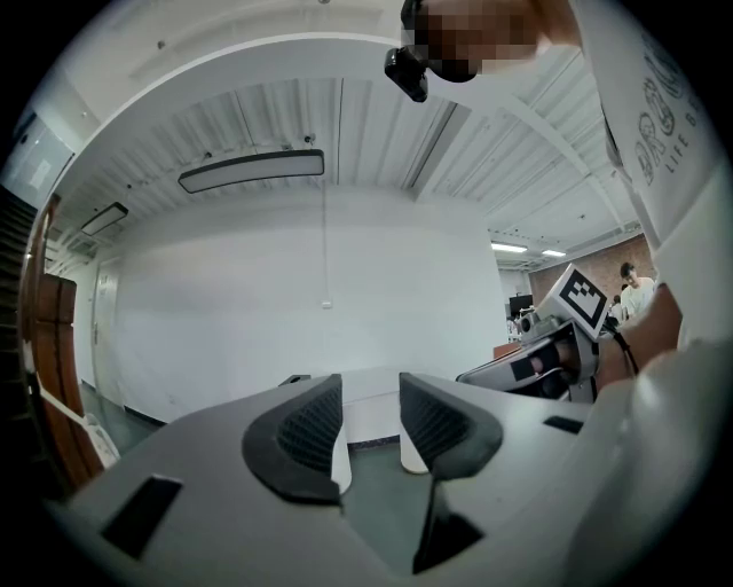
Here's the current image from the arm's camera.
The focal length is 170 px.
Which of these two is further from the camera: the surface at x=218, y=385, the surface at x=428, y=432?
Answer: the surface at x=218, y=385
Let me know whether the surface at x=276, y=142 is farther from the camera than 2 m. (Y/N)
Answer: N
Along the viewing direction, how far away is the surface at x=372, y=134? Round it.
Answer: approximately 1.14 m
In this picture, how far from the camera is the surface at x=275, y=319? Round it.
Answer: approximately 1.34 m
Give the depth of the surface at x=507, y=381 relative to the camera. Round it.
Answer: approximately 0.13 m
